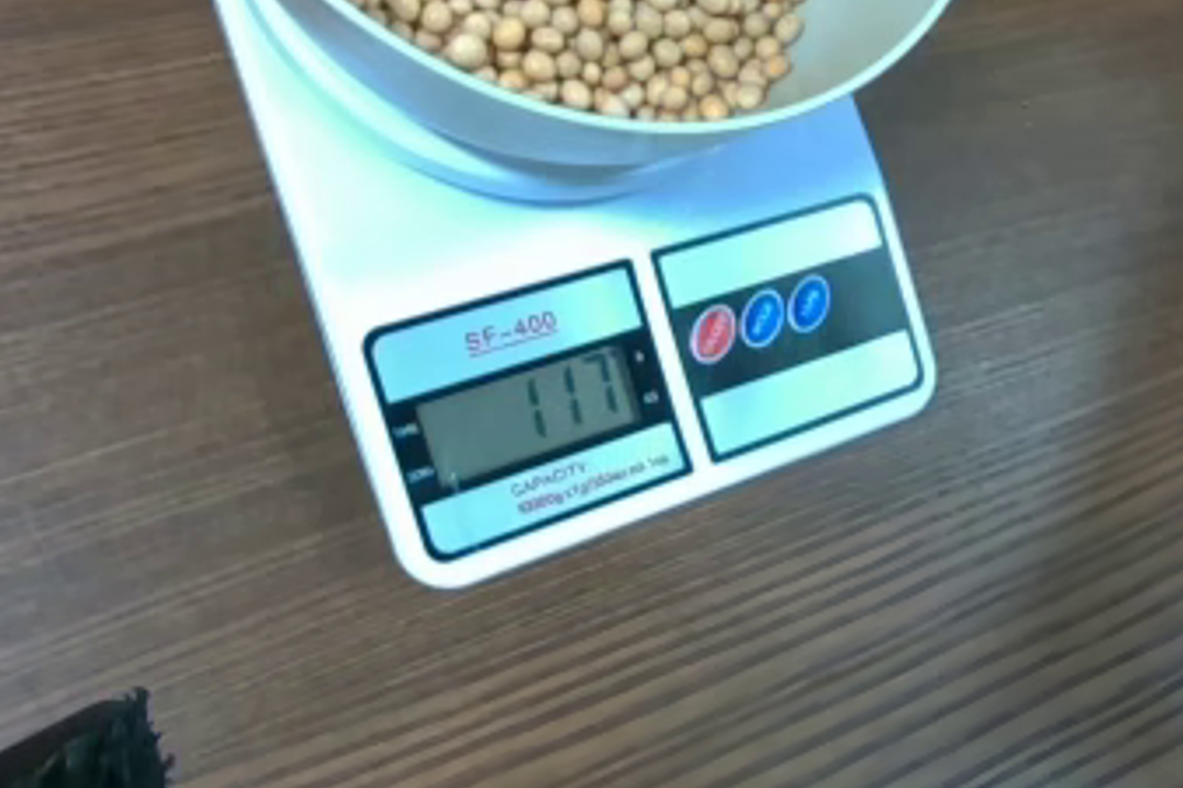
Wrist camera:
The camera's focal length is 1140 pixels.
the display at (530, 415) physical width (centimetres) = 2
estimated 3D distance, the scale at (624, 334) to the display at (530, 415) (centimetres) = 3
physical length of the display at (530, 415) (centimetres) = 5
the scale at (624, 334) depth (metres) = 0.28
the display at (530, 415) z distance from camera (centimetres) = 27
